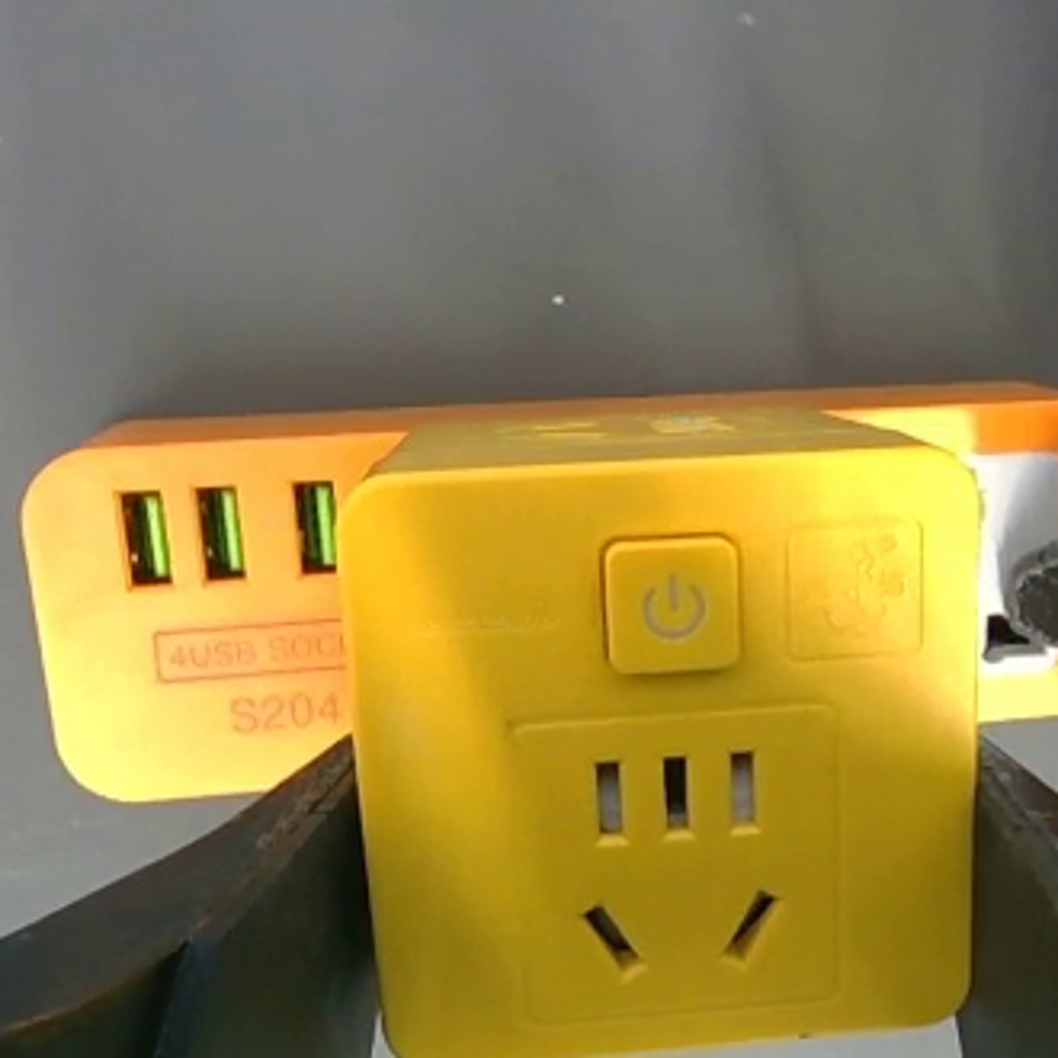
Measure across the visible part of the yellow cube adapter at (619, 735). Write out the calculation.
Actual size ~ 5.8 cm
Edge pixels: (358, 752), (976, 713)
Size in pixels = sqrt((976 - 358)**2 + (752 - 713)**2) = 619 px
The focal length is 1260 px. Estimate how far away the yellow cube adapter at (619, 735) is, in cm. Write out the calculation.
Depth = focal length * actual size / size in pixels = 1260 * 5.8 / 619 = 11.8 cm
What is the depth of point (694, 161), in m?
0.194
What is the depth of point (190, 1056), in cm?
8.1
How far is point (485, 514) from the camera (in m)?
0.112
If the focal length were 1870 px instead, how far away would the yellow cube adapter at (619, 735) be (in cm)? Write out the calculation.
Depth = focal length * actual size / size in pixels = 1870 * 5.8 / 619 = 17.5 cm
